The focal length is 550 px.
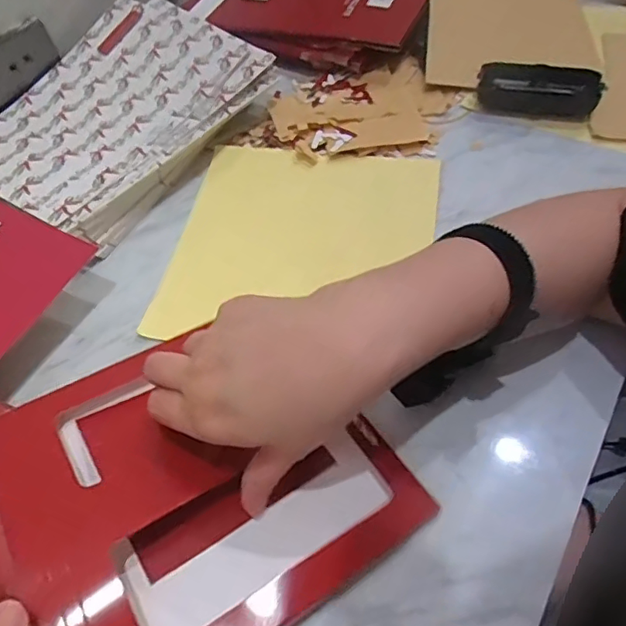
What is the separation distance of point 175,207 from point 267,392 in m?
0.30

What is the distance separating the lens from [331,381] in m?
0.25

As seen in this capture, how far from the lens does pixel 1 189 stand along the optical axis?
468 mm

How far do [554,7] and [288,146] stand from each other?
405mm

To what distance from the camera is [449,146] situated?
515mm

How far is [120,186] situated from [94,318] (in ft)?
0.38

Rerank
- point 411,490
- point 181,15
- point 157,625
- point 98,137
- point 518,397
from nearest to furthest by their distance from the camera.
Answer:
point 157,625, point 411,490, point 518,397, point 98,137, point 181,15

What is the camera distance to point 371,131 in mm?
522

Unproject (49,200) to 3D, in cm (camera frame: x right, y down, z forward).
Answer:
(-21.8, -9.3, 45.3)

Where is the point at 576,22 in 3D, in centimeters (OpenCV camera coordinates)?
(32.5, -35.9, 67.8)

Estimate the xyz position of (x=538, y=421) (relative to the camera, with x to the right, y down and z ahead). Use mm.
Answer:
(145, 70, 352)

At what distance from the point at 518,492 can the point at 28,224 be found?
0.39 metres

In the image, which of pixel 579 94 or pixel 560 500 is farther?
pixel 579 94

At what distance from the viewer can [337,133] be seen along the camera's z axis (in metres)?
0.53

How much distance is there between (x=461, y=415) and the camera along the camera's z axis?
35.7 cm

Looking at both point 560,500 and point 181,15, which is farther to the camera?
point 181,15

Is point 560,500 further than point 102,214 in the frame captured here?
No

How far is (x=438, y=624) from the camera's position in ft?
0.95

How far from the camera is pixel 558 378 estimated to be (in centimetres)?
36.7

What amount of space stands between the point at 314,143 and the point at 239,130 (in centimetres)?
8.6

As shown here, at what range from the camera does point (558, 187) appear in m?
0.49

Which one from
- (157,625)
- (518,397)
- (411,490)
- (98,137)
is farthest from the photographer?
(98,137)

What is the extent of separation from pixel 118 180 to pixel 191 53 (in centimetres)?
16.6
